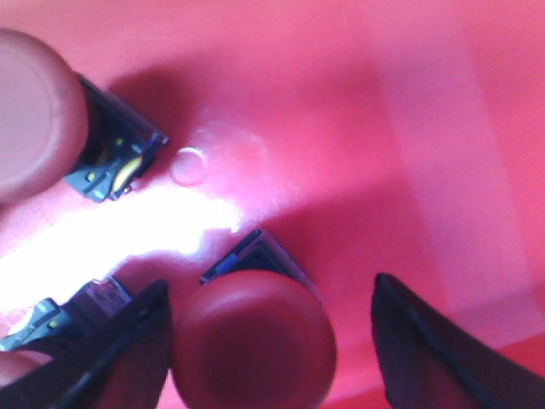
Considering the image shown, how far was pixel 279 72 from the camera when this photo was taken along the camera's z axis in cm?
17.0

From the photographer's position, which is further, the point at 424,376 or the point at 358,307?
the point at 358,307

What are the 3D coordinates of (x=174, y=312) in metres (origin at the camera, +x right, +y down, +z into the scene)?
(-0.039, 0.048, 0.171)

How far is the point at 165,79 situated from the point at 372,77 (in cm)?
8.4

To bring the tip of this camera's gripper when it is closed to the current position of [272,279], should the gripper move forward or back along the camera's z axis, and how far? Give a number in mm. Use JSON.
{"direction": "back", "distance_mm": 18}

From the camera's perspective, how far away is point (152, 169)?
0.170 meters

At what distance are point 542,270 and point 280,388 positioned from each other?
0.447 ft

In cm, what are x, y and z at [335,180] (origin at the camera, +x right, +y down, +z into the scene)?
(2.7, -0.6, 17.2)

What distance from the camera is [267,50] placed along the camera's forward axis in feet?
0.558

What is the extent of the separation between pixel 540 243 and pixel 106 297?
173 mm

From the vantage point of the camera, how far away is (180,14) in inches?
6.65

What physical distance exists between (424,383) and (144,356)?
59 mm

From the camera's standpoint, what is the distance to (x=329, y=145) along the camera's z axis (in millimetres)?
172

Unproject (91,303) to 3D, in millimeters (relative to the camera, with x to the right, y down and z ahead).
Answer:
(-60, 37, 143)

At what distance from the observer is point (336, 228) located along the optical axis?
17.2 cm

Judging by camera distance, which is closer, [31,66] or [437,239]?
[31,66]

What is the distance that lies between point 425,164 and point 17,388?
0.507 ft

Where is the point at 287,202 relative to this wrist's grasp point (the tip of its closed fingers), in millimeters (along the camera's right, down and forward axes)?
(4, -29, 55)

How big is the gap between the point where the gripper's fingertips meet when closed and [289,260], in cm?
5.0

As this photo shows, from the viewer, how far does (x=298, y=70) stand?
6.71 inches

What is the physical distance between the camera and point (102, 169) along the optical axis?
129 mm

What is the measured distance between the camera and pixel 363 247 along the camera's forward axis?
0.173 m

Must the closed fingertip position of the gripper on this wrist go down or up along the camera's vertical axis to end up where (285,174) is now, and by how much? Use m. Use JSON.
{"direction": "up", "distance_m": 0.040}

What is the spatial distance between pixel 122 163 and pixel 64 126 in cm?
3.6

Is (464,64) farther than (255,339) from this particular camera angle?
Yes
